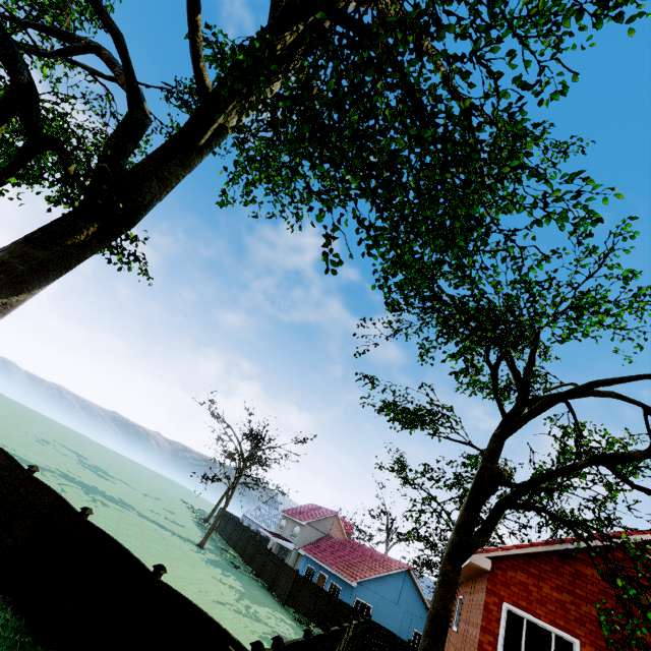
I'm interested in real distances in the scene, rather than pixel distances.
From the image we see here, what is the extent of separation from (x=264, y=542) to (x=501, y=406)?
5302 centimetres

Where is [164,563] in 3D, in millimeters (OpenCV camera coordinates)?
(-9713, 14309, 19609)

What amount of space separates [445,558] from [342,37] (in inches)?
466

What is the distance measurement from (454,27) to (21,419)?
69817 millimetres

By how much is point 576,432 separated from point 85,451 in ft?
234

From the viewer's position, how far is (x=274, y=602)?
2527 centimetres

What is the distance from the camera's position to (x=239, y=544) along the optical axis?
3891cm

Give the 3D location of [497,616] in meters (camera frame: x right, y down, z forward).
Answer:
(5.37, 9.07, 10.13)

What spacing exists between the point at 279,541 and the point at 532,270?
4651cm

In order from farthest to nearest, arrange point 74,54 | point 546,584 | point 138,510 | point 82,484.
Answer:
point 138,510 > point 82,484 > point 546,584 > point 74,54

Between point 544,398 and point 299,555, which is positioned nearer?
point 544,398

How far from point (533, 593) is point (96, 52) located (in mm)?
20069

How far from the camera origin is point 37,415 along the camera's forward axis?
236 feet

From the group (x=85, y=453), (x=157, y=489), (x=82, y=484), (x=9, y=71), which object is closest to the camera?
(x=9, y=71)

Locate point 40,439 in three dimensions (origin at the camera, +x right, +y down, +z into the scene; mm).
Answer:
(-35966, 14425, 41031)

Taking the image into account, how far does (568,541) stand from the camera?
10688 millimetres

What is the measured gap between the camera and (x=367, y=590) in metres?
28.4

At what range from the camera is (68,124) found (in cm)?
2608

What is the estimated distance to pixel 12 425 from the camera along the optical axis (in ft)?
131

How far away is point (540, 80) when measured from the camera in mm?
3846

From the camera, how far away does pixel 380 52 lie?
3152 mm

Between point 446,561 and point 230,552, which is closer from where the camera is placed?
point 446,561

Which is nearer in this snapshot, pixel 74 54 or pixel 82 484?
pixel 74 54
